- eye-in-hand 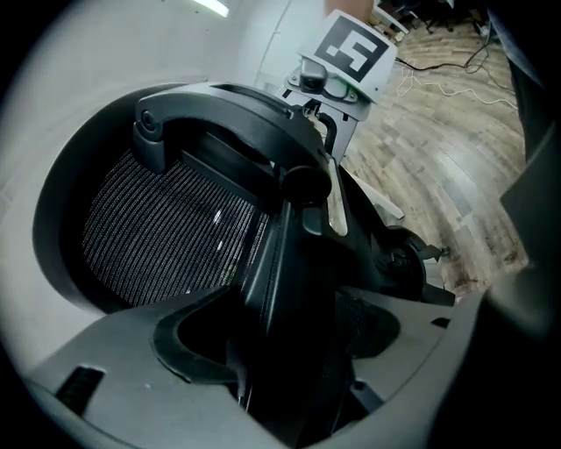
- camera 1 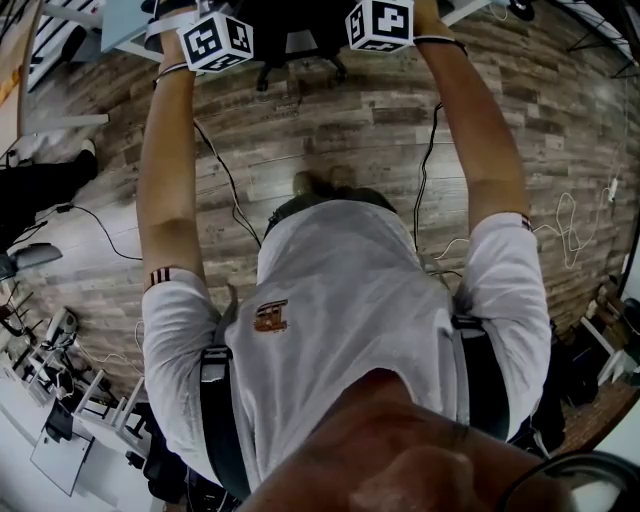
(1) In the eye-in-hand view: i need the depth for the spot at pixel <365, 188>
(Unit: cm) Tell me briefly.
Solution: The depth of the spot at pixel <365, 188> is 91.3 cm.
